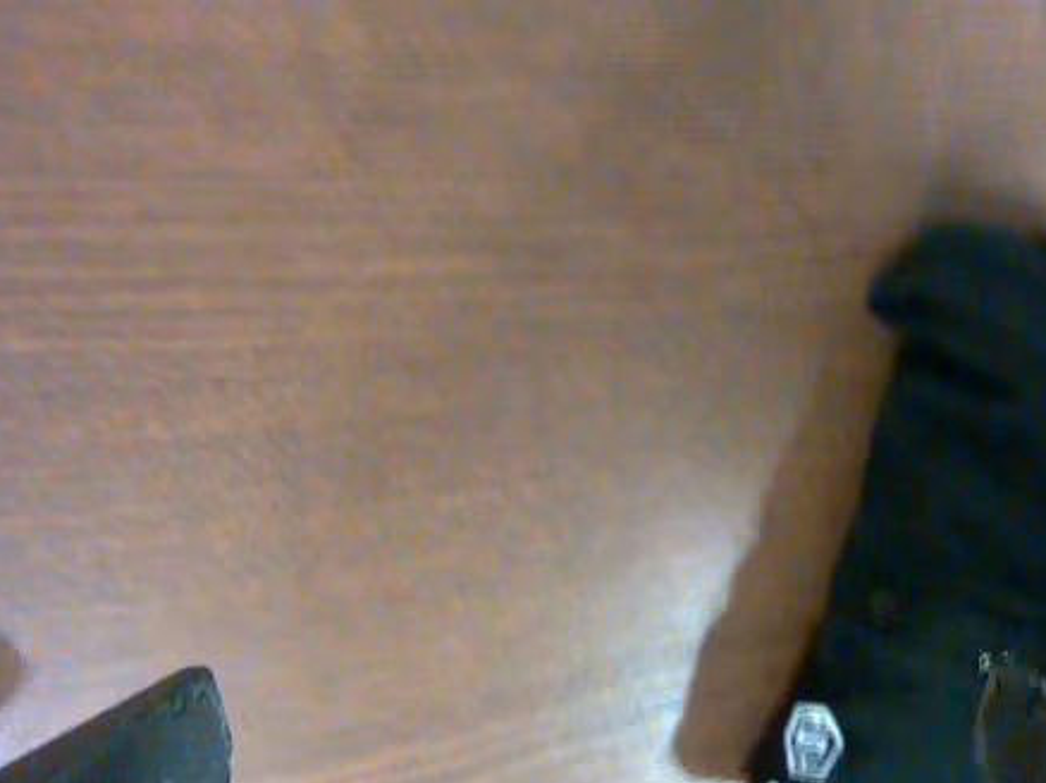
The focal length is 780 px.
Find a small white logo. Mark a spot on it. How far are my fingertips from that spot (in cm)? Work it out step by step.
Where the fingertips would meet: pixel (600, 705), depth ~ 9.5 cm
Small white logo: pixel (815, 741), depth ~ 26.3 cm
Forward = object depth - fingertip depth = 26.3 - 9.5 = 16.8 cm
Right of the fingertips ~ 7.1 cm
Down from the fingertips ~ 7.2 cm
Straight-line distance = sqrt(forward**2 + right**2 + down**2) = sqrt(16.8**2 + 7.1**2 + 7.2**2) = 19.6 cm
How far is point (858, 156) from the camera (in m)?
0.268
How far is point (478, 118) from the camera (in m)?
0.232
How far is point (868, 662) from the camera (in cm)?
26.1
